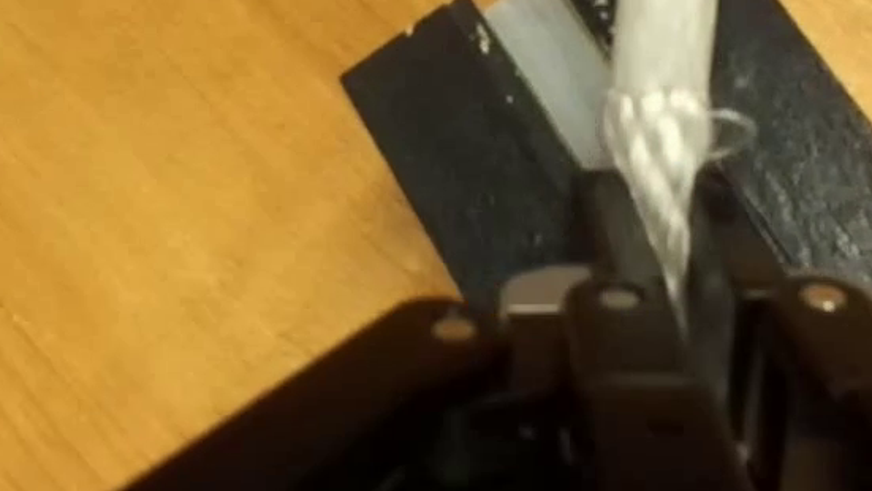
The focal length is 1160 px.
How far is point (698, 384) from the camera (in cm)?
10.6
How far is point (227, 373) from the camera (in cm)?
25.1
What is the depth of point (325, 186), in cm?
25.5
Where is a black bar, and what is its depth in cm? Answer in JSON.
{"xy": [459, 146], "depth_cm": 18.9}
